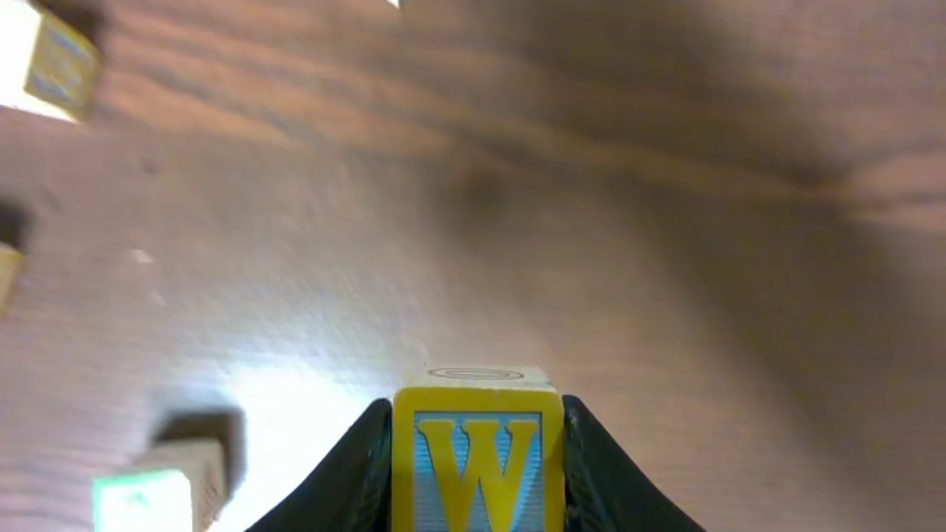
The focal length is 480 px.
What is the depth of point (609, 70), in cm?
21.1
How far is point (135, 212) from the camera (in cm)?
18.8
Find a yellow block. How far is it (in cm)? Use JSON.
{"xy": [478, 479], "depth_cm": 8.0}
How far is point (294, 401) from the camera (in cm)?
19.4
